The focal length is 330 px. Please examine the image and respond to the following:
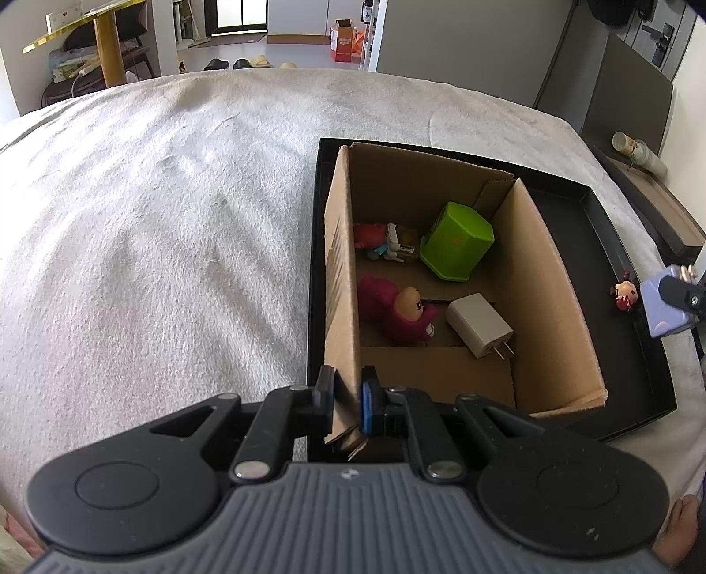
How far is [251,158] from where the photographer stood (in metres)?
0.37

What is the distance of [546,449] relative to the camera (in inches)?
2.33

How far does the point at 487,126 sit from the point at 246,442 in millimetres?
629

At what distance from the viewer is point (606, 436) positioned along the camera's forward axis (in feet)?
0.72

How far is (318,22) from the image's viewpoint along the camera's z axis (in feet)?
6.18

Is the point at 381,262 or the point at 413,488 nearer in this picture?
the point at 413,488

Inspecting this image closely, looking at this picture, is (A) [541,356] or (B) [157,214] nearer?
(A) [541,356]

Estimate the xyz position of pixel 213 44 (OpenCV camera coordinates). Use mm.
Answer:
(-1149, -2127, 2017)

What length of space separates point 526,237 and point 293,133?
0.34 meters

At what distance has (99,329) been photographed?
9.13 inches

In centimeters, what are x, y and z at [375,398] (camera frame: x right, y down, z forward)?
(0.9, 3.4, 10.4)

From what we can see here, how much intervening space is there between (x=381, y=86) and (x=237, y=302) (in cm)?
54.0

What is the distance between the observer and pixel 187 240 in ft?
0.94

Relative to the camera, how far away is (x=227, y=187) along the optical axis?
0.33 m

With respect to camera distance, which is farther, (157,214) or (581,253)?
(581,253)

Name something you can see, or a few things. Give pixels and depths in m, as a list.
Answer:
- cardboard box (552, 283): 0.193 m
- white charger (479, 325): 0.234 m
- black tray (618, 247): 0.332 m
- green block (457, 241): 0.243 m
- white fluffy blanket (155, 221): 0.301 m

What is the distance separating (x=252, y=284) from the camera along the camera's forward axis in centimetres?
26.9

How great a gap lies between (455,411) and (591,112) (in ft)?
3.25
